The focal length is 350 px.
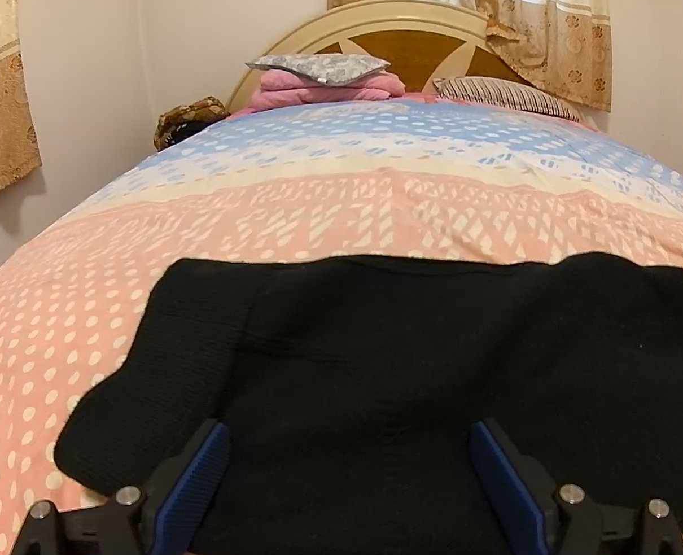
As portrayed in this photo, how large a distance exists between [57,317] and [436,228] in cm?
26.1

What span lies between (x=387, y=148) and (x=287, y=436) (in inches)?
14.72

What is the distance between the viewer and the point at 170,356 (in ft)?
0.469

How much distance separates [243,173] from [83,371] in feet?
0.954

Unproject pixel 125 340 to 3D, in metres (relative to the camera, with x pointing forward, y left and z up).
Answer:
(0.148, 0.110, -0.028)

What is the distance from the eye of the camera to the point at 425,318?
15.3cm

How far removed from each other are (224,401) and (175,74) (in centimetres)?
204.7

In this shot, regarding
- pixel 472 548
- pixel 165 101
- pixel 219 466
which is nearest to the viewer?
pixel 472 548

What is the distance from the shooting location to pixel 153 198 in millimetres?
347

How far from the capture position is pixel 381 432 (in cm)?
11.2

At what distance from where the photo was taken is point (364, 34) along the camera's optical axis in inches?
53.23

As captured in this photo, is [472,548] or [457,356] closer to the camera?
[472,548]

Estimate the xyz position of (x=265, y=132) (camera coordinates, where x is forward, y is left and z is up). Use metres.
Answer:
(0.616, 0.144, 0.284)

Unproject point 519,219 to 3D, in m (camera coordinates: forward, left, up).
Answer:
(0.237, -0.134, 0.048)

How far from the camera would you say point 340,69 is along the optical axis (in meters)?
1.041

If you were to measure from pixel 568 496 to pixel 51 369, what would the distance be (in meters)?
0.229

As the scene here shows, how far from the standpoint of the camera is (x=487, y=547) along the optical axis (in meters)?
0.068

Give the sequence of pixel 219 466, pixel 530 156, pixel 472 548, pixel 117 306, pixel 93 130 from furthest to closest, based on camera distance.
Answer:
pixel 93 130 → pixel 530 156 → pixel 117 306 → pixel 219 466 → pixel 472 548

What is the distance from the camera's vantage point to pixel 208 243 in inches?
8.93

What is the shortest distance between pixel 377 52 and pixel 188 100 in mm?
1013

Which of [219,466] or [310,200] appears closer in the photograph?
[219,466]

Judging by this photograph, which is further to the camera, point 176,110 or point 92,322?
point 176,110

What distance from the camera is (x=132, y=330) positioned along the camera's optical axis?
154mm
